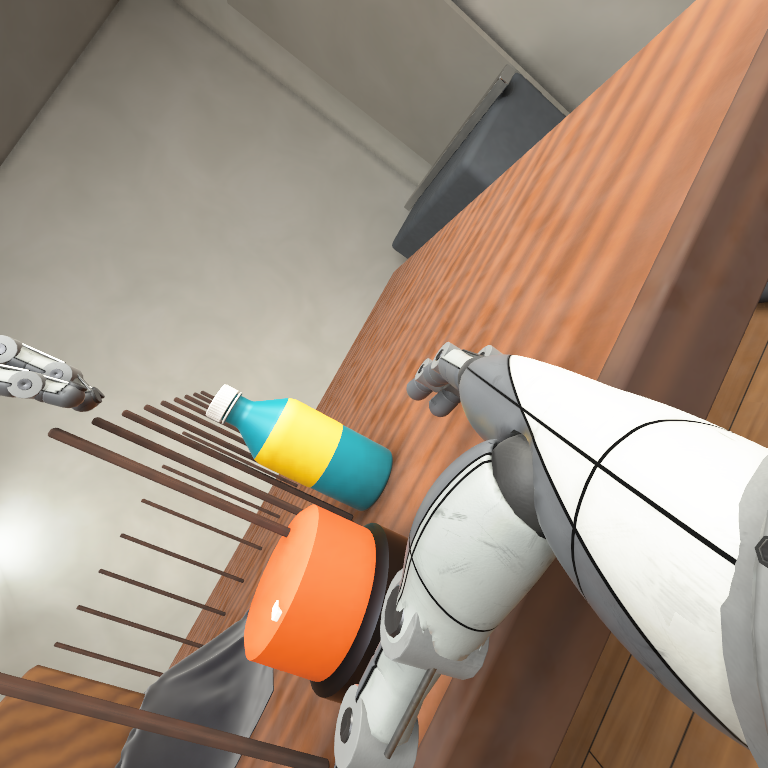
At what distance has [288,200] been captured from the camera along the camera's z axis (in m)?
2.079

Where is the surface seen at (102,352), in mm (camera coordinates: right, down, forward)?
(-1452, -162, 1866)

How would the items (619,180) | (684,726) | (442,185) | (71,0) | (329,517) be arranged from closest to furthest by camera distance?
(329,517), (619,180), (684,726), (442,185), (71,0)

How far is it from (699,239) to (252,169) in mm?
2338

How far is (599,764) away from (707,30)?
116.7 cm

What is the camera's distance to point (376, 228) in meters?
2.221

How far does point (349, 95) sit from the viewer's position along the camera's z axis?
1.826 meters

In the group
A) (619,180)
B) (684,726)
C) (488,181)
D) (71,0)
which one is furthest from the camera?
(71,0)

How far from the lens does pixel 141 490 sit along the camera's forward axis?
193.7 centimetres

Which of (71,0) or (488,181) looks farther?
(71,0)

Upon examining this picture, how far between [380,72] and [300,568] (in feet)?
6.756

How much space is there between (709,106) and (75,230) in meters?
2.440

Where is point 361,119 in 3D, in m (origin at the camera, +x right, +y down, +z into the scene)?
(-0.124, -1.456, 1.991)

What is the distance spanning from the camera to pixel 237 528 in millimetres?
2073

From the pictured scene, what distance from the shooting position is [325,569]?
205 mm

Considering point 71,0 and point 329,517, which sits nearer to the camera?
point 329,517

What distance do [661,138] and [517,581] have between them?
1.039ft

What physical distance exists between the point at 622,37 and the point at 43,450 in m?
2.910

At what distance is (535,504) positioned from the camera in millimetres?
74

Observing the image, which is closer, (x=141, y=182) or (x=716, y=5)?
(x=716, y=5)

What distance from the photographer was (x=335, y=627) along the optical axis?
0.198 metres

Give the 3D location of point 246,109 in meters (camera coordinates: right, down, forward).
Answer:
(-0.761, -1.520, 2.003)

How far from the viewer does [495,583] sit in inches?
3.16
